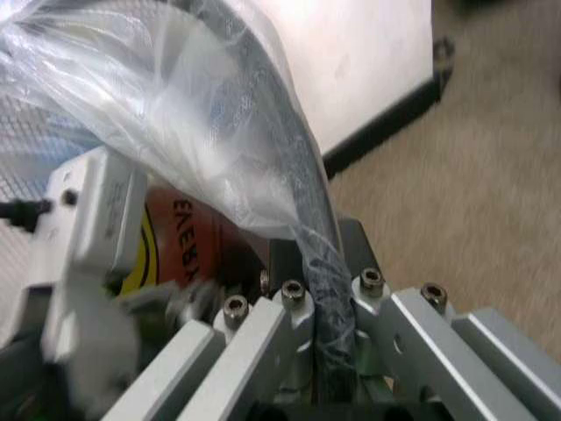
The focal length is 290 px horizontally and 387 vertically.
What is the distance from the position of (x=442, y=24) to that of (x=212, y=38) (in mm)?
769

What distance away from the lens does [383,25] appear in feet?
1.540

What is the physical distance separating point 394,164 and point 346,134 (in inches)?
3.97

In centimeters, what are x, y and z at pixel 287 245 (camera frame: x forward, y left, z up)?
(10.4, -0.4, -0.9)

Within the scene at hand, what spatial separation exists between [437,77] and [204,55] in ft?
1.898

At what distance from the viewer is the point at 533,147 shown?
1.445 feet

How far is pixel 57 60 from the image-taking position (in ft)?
0.407

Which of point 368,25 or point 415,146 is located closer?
point 368,25

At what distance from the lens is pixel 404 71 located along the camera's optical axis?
1.715 ft

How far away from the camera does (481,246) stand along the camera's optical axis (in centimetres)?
40.4

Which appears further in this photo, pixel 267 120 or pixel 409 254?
pixel 409 254

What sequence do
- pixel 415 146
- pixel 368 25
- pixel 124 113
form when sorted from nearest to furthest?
pixel 124 113 < pixel 368 25 < pixel 415 146

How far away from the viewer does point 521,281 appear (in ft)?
1.188

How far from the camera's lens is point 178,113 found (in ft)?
0.354

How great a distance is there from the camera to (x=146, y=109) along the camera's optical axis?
0.112 meters

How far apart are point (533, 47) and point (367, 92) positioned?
1.109 feet

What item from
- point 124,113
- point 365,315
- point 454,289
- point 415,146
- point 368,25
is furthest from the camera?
point 415,146

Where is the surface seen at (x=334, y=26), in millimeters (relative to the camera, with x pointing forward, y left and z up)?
(447, -89, 221)

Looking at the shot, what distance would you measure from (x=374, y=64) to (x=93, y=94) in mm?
480

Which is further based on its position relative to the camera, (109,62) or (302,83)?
(302,83)

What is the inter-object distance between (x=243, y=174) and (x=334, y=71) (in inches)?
16.96

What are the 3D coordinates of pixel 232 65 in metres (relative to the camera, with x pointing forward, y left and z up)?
(0.102, 0.016, 0.040)

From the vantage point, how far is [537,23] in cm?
56.9
